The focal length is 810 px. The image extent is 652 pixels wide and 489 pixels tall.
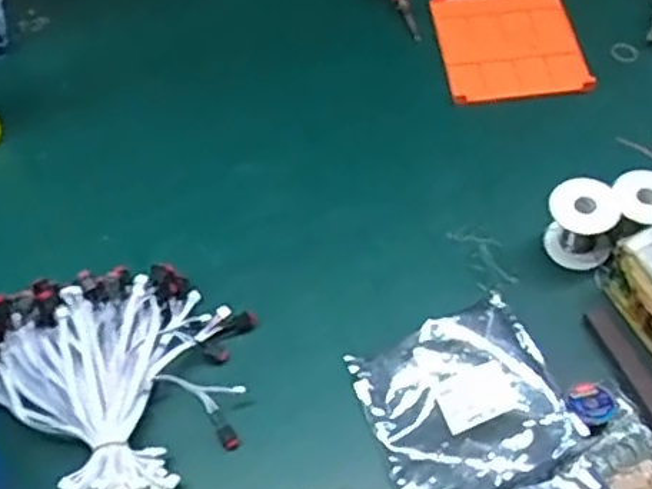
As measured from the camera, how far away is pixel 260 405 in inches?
28.69

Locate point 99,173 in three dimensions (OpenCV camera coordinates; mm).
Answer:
(-255, -81, 949)

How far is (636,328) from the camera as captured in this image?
0.730 metres

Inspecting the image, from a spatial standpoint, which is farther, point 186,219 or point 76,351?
point 186,219

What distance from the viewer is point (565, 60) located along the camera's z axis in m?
0.933

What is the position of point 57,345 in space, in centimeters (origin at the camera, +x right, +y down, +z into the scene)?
(-23.6, 8.9, 74.5)

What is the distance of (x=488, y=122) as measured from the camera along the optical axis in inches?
36.19

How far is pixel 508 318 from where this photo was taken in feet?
2.358

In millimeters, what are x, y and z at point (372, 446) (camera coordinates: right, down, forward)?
(41, 174, 694)

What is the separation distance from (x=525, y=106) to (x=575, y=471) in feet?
1.432

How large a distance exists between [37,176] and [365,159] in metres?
0.372

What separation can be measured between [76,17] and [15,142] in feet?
0.710

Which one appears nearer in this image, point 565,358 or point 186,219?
point 565,358

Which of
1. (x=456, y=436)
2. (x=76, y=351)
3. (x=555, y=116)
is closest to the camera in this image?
(x=456, y=436)

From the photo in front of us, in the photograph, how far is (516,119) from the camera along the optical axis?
3.000 feet

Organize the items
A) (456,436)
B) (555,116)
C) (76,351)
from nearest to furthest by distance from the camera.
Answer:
(456,436), (76,351), (555,116)

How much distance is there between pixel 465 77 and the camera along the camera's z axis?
0.945 m

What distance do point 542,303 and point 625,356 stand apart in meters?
0.093

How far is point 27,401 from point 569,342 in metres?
0.487

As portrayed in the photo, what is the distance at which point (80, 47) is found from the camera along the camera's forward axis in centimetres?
102.2

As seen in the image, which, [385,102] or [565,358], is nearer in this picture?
[565,358]

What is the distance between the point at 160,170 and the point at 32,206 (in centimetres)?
14.7

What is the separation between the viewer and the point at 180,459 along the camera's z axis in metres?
0.701
